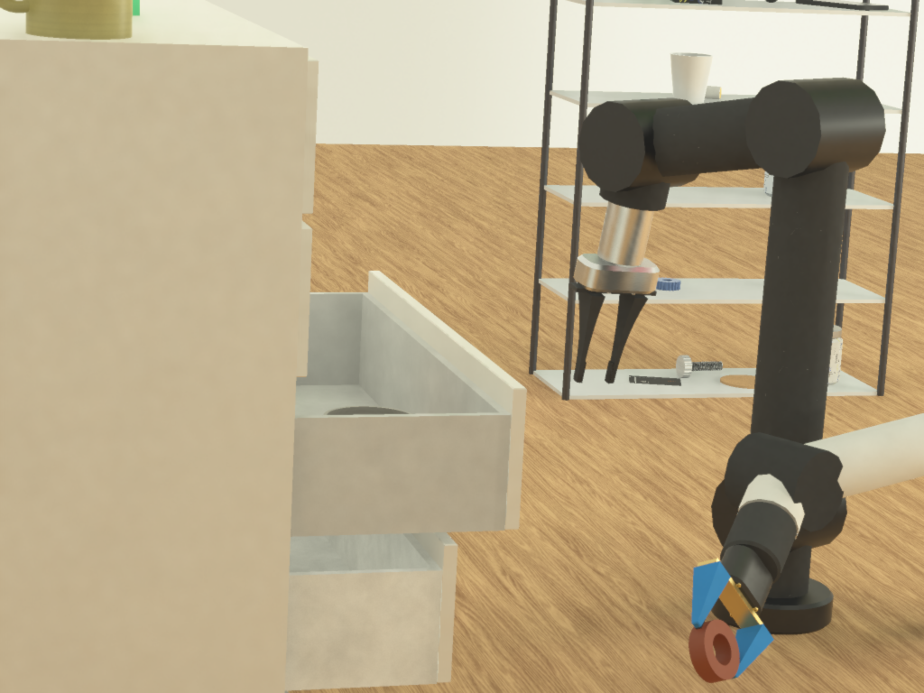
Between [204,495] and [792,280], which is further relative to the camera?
[792,280]

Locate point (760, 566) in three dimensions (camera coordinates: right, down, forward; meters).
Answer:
(0.306, 0.225, 2.410)

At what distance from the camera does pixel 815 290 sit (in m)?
2.605

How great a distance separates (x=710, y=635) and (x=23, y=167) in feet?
2.874

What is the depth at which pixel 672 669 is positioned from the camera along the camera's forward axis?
2532 millimetres

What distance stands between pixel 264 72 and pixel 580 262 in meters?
1.012

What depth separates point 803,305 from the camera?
2.606 m

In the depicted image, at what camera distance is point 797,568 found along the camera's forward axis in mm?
2679

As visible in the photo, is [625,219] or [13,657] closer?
[13,657]

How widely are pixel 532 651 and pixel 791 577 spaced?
32.7cm

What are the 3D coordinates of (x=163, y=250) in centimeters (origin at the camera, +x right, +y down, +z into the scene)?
(-23.8, -7.7, 187.6)

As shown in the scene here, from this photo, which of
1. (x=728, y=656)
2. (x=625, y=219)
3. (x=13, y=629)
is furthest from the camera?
(x=625, y=219)

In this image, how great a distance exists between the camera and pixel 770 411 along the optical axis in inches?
104.05

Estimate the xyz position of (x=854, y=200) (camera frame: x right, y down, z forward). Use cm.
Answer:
(64.7, -24.0, 387.0)

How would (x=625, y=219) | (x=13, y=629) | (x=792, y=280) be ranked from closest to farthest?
(x=13, y=629) < (x=792, y=280) < (x=625, y=219)

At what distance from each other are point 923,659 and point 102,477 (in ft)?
3.588

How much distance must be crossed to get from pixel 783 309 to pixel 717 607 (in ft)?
1.170

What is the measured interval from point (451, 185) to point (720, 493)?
11.370 feet

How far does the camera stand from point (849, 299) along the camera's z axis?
12.650 feet

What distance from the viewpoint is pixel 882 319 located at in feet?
14.970

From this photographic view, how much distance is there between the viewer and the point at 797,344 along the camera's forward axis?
261.7 centimetres

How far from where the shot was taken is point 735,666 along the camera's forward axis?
2343 mm
